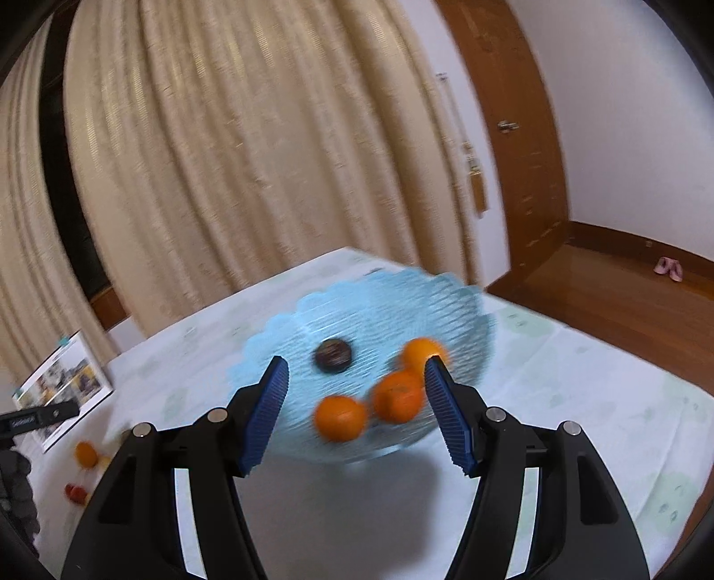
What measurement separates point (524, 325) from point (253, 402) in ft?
0.804

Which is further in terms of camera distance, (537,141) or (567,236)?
(567,236)

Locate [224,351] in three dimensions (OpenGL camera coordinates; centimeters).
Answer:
(-19.3, -8.8, -37.3)

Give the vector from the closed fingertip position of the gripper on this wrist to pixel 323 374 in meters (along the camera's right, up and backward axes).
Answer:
(-0.030, -0.043, -0.128)

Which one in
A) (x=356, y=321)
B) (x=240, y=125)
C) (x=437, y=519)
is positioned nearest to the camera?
(x=437, y=519)

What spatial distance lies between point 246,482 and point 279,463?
0.114 feet

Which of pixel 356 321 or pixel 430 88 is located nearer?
pixel 356 321

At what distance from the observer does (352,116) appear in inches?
27.37

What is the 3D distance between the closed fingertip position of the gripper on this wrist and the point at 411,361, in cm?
8.3

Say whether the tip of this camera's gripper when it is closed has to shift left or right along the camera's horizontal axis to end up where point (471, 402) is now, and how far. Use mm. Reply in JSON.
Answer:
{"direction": "right", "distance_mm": 39}

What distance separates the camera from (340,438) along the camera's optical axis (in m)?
0.167

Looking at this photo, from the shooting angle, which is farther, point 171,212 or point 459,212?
point 459,212

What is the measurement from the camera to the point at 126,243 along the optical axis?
22.14 inches

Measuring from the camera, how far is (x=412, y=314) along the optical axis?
0.271 meters

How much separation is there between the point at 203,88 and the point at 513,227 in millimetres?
1616

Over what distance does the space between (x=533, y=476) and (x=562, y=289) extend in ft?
5.677

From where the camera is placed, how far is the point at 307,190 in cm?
79.6

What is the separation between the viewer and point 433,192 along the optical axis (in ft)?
2.804

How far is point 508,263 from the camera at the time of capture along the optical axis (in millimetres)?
1441

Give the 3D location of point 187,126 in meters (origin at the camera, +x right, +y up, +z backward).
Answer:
(-0.440, 0.442, -0.528)

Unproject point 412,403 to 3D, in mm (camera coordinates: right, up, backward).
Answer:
(39, -75, -172)

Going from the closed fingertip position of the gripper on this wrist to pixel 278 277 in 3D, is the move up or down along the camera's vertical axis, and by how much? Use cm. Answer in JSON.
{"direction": "up", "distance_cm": 6.9}

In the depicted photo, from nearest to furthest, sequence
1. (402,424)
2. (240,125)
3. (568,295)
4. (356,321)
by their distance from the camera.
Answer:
(402,424) < (356,321) < (240,125) < (568,295)

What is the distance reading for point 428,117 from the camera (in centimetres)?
75.1

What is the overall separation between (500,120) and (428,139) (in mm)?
772

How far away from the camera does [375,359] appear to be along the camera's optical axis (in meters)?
0.258

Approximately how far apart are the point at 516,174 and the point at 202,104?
1.554 m
